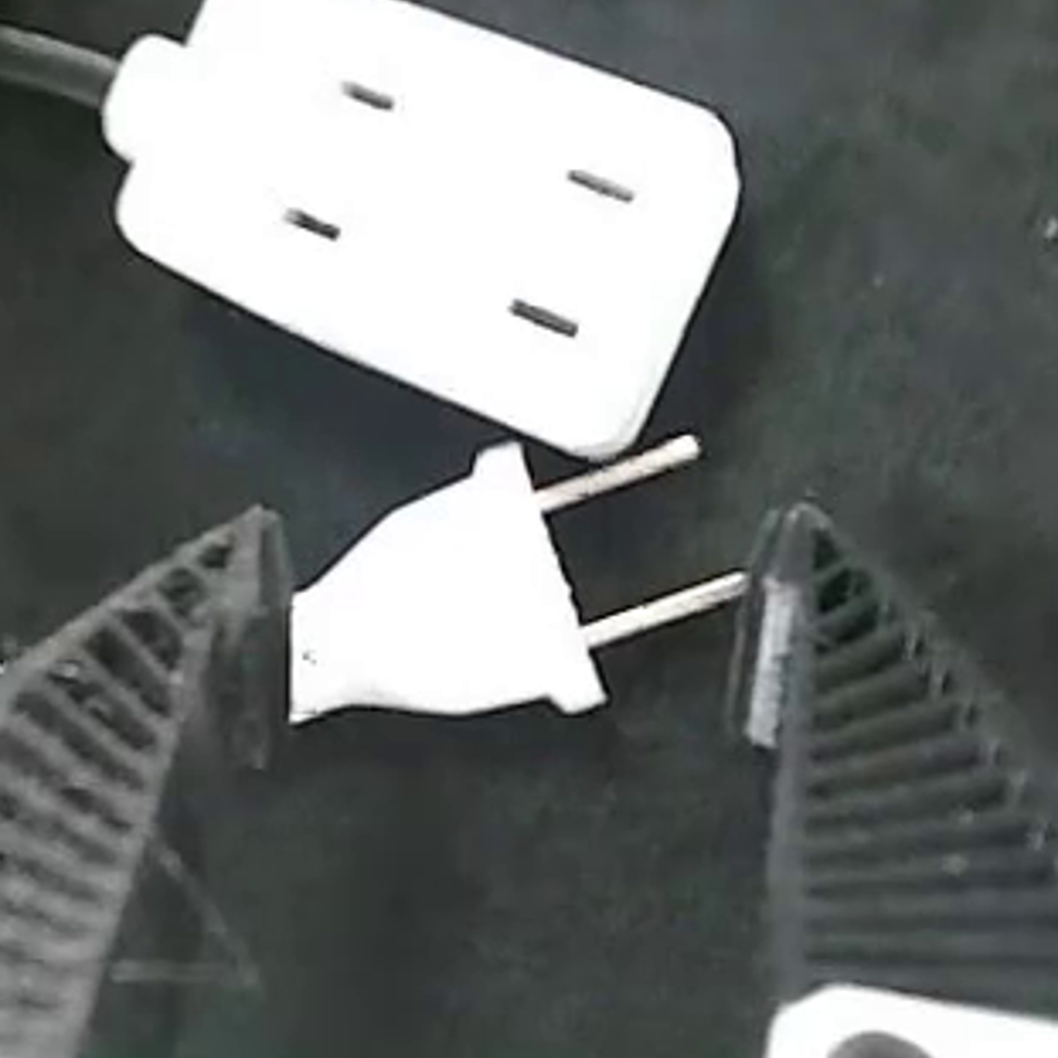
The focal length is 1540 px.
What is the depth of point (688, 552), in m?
0.14
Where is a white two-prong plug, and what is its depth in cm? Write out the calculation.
Pixel: (443, 617)
Edges: (506, 446), (520, 701)
Size in pixels = √((520 - 506)² + (701 - 446)²) = 255 px
Physical size ≈ 2.3 cm
Depth = focal length · physical size / size in pixels = 1540 · 2.3 / 255 = 13.9 cm
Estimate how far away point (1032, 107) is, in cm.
14.1
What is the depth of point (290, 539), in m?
0.15
